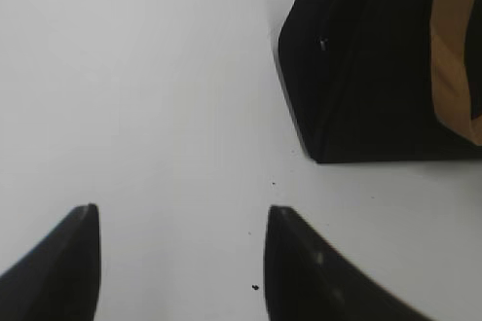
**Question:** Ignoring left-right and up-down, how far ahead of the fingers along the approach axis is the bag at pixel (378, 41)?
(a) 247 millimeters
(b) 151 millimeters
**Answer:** a

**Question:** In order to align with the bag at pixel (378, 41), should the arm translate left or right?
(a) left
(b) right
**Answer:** b

